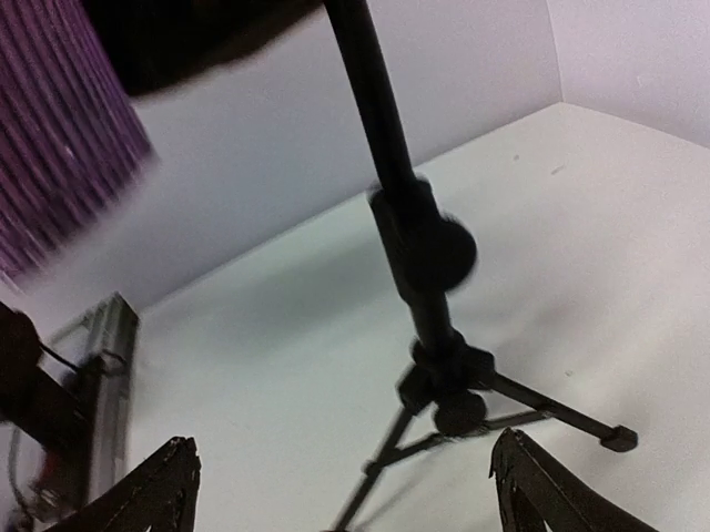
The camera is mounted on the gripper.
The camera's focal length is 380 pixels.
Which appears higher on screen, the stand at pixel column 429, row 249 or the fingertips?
The stand at pixel column 429, row 249
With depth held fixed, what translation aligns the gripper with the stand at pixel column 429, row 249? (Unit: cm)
Right by 2.6 centimeters; up by 4.2 centimeters
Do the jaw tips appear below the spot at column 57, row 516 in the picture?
No
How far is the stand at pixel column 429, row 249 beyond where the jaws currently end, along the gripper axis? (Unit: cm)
About 4.3 centimeters
